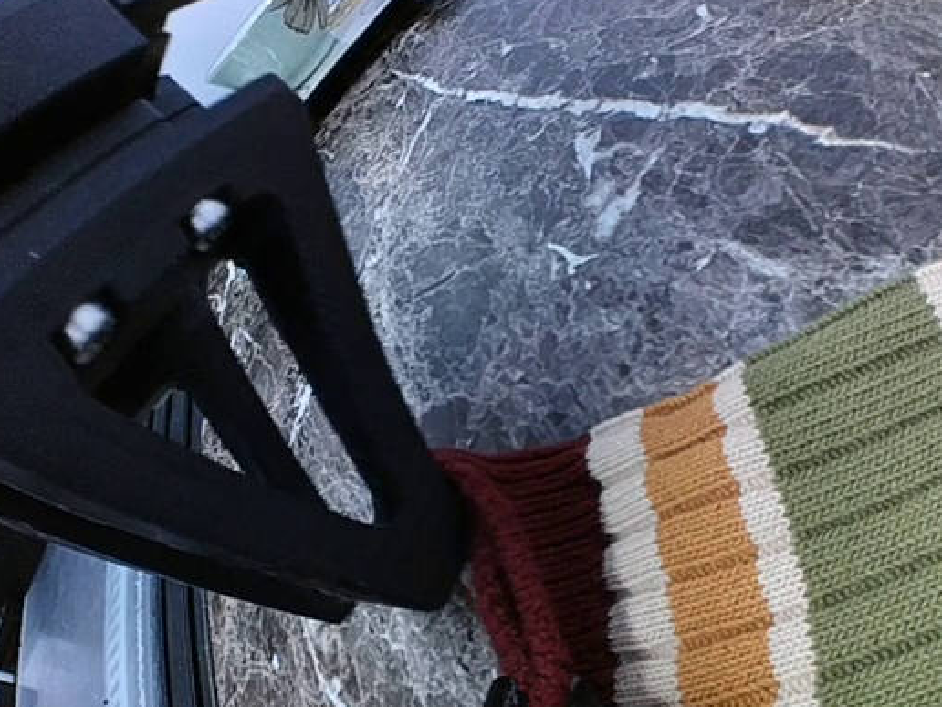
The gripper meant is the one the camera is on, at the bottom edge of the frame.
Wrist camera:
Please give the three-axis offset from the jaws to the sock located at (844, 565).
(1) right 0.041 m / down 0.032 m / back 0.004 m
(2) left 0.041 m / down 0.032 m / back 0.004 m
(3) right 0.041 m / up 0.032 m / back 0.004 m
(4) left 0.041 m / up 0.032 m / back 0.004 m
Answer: 3
